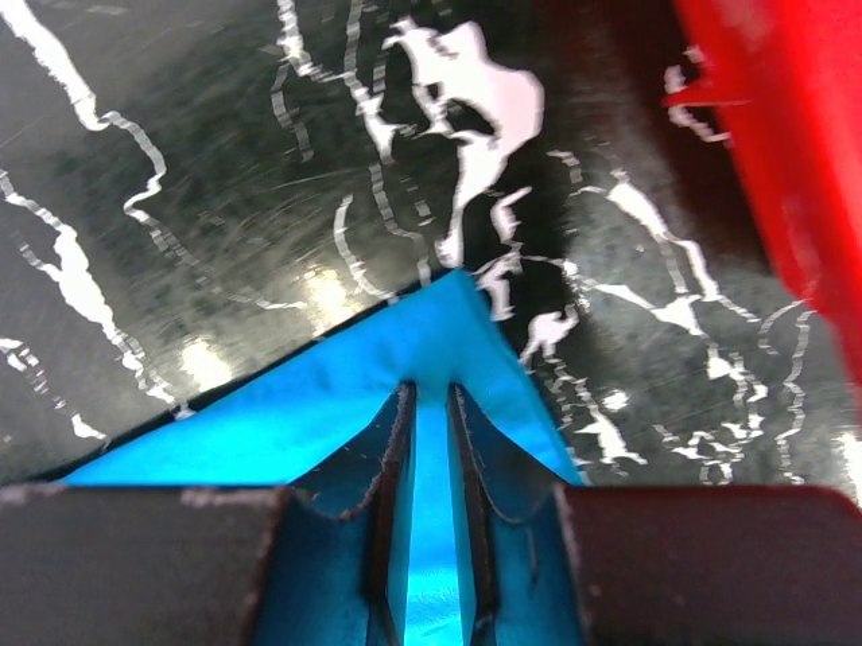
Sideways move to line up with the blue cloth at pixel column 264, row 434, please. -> left by 5.2cm
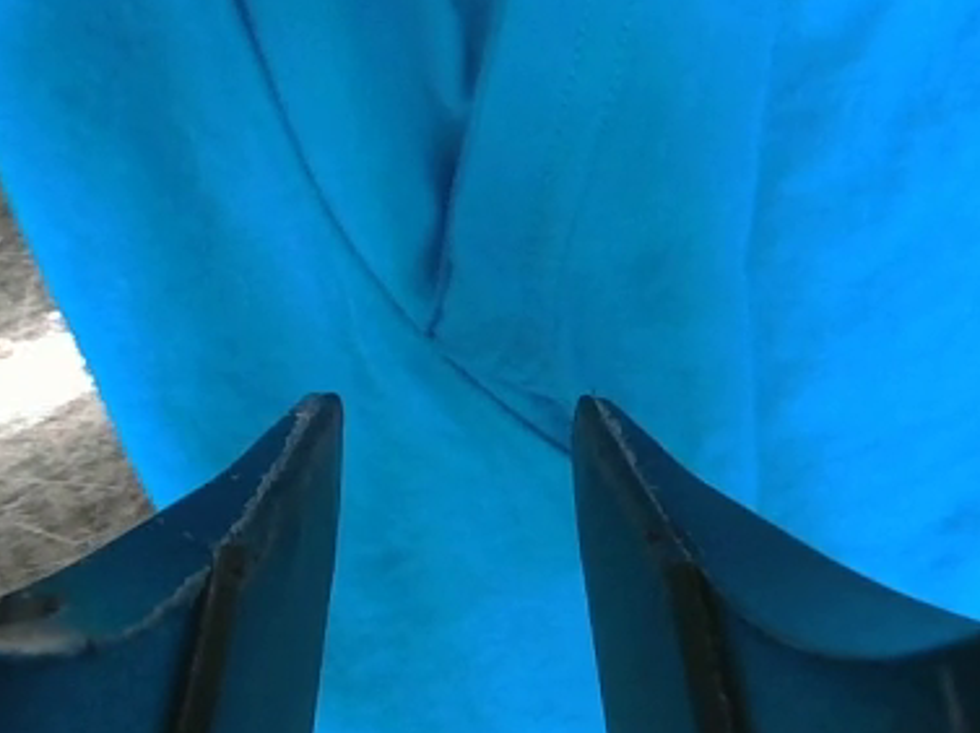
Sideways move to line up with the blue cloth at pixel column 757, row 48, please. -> right by 5.2cm
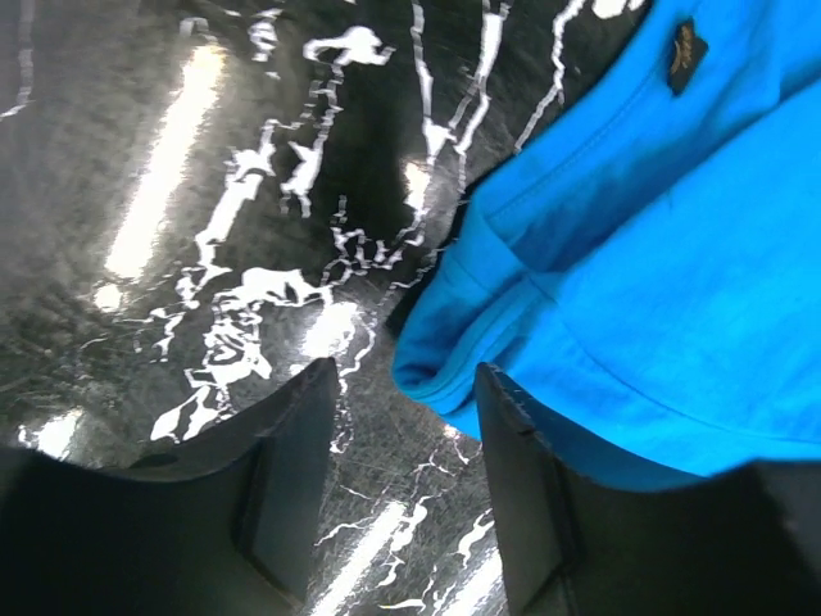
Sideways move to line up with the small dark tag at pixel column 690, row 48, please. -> right by 8.8cm
